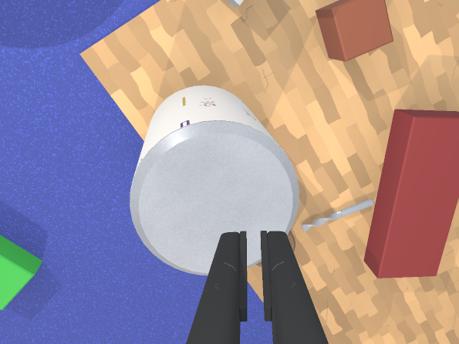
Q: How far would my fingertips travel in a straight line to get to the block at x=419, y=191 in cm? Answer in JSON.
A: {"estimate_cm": 20.9}
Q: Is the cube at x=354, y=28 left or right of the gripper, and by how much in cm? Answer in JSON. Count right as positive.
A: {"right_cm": 6.0}
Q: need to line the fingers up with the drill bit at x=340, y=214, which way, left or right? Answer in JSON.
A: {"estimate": "right"}
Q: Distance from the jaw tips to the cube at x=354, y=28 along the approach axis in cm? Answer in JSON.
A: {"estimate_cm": 15.4}
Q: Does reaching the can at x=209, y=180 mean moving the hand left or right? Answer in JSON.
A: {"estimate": "left"}
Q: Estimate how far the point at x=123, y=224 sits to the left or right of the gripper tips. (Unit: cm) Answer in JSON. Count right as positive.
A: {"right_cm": -9.0}
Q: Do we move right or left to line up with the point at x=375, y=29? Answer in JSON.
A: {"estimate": "right"}
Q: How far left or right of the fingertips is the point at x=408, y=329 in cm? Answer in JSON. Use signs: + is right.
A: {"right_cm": 15.0}
